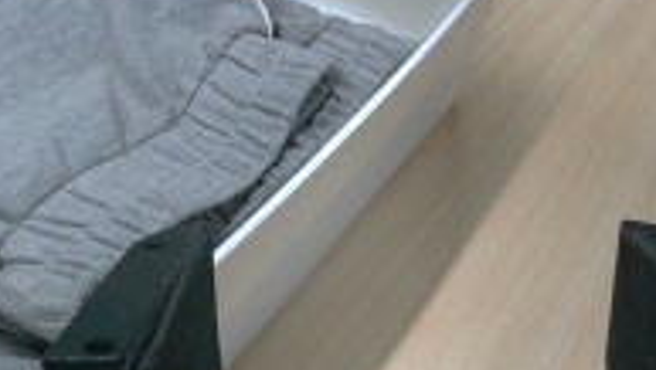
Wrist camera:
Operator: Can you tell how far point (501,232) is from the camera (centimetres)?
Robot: 28.6 cm
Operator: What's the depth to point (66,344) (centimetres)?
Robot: 7.3 cm
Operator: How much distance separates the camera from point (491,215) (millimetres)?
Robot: 291 mm
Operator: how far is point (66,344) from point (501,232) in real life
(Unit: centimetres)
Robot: 23.3 cm
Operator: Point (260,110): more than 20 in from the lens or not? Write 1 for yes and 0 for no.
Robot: 0
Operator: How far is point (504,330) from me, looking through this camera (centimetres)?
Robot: 25.8 cm
